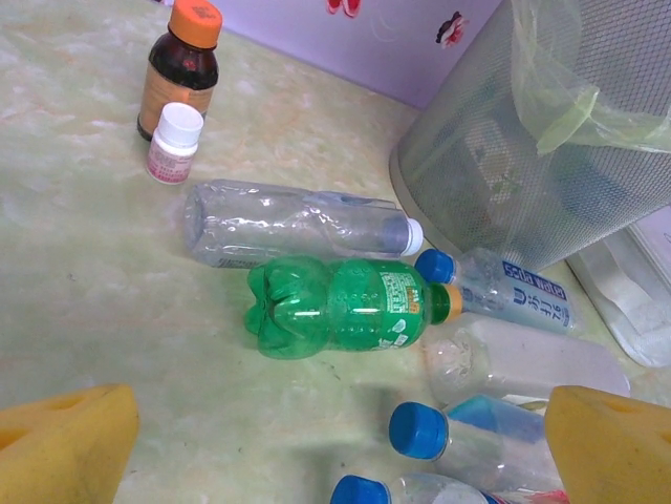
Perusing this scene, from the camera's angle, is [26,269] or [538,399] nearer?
[26,269]

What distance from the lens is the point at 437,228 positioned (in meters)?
0.40

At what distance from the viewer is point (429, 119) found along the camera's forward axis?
0.41 m

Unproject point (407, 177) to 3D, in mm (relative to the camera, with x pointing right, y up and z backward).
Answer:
(72, 74, -416)

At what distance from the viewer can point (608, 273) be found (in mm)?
487

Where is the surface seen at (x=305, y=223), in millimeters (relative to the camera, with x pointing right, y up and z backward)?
(-19, 18, -258)

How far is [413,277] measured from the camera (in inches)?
10.56

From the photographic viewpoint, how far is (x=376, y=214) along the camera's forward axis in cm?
30.0

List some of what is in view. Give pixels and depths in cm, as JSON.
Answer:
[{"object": "green bottle", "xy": [336, 307], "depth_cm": 22.9}]

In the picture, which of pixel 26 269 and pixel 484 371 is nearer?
pixel 26 269

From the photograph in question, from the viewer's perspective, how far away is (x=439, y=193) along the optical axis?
0.39m

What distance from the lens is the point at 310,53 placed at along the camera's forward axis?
1.678ft

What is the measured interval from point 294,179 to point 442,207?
0.14 meters

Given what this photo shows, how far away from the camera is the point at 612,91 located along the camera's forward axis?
0.26 m

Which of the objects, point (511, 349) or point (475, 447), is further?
point (511, 349)

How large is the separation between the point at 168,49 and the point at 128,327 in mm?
167

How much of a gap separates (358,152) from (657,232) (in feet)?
1.24

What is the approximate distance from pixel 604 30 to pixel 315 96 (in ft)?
0.91
